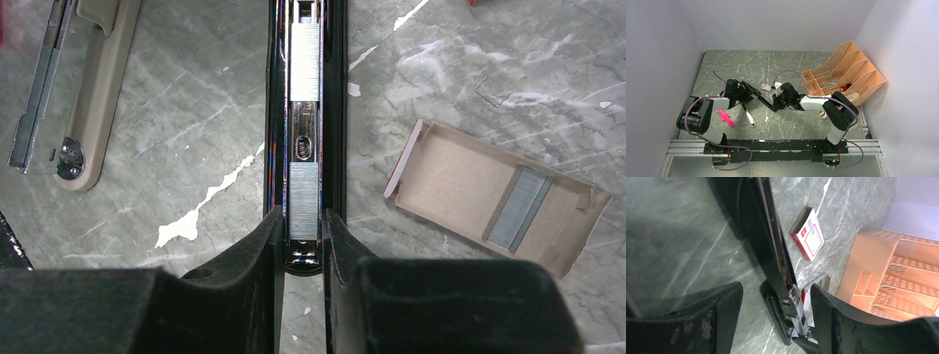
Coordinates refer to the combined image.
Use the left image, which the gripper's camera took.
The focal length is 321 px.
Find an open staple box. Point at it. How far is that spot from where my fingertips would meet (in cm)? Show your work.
Where the fingertips would meet: at (306, 216), depth: about 14.9 cm
Open staple box: at (472, 188), depth: about 14.5 cm
Forward = object depth - fingertip depth = 14.5 - 14.9 = -0.4 cm
Right of the fingertips: about 7.6 cm
Down from the fingertips: about -1.3 cm
Total distance = sqrt(forward^2 + right^2 + down^2) = sqrt((-0.4)^2 + 7.6^2 + (-1.3)^2) = 7.7 cm
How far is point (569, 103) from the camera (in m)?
0.133
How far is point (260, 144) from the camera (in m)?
0.174
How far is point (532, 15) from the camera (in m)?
0.135
